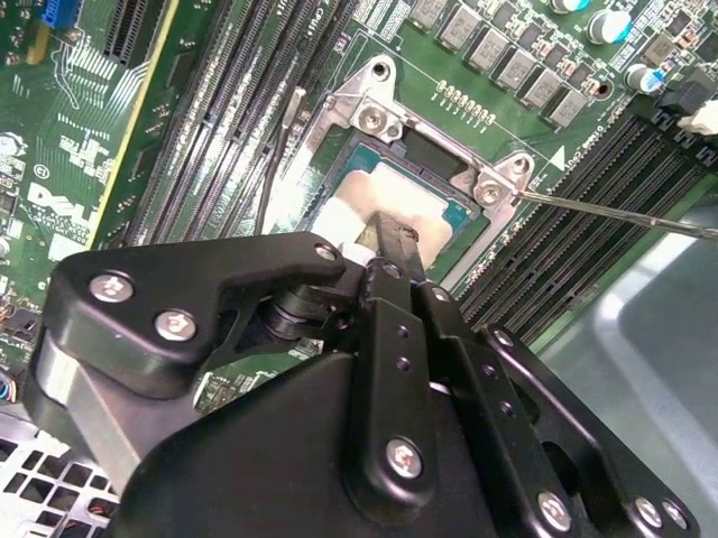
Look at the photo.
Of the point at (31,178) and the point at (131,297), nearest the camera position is the point at (131,297).
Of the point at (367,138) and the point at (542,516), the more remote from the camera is the point at (367,138).
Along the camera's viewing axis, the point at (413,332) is 93 millimeters out.
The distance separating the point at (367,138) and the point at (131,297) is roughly 96 millimeters.
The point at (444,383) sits 97 millimeters from the camera.
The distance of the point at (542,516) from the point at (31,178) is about 180 millimeters.
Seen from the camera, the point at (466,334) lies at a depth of 112 millimeters.
